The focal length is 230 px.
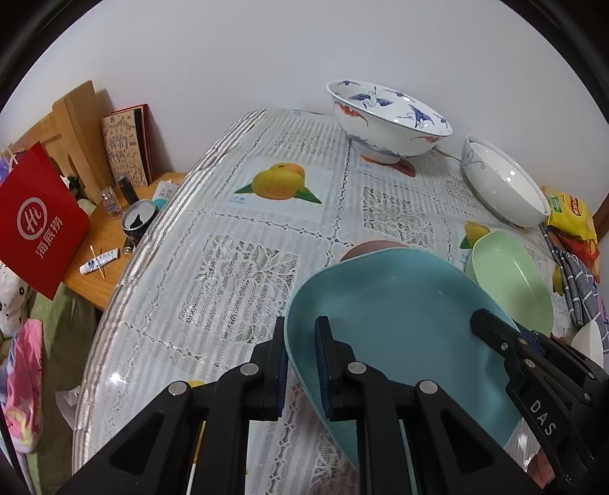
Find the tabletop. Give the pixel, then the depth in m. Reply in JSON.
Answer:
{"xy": [212, 267], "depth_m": 0.182}

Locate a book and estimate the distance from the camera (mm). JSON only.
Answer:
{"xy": [128, 144], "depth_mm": 397}

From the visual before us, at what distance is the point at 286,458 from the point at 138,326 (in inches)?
5.69

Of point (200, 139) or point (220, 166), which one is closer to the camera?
point (220, 166)

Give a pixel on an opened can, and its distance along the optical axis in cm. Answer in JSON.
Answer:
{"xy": [139, 221], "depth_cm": 24.0}

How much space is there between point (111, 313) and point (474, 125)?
0.592 m

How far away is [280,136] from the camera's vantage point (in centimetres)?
29.8

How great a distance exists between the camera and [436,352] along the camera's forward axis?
0.135 m

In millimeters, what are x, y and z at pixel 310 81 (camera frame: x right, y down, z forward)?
(16, -319, 316)

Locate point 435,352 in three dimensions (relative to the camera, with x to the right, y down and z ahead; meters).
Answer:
(0.093, 0.060, 0.135)

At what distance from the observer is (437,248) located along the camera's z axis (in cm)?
21.3

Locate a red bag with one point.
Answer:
[38, 221]

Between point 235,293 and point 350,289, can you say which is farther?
point 235,293

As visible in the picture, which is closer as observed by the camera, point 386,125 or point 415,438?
point 415,438

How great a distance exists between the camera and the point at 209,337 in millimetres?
153

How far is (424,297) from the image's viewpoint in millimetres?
158

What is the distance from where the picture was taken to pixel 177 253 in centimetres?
18.4

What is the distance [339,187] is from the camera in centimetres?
24.6

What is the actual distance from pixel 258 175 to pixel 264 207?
0.053 m

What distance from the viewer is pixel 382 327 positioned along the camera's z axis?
0.146 metres

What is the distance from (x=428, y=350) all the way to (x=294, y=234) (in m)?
0.144
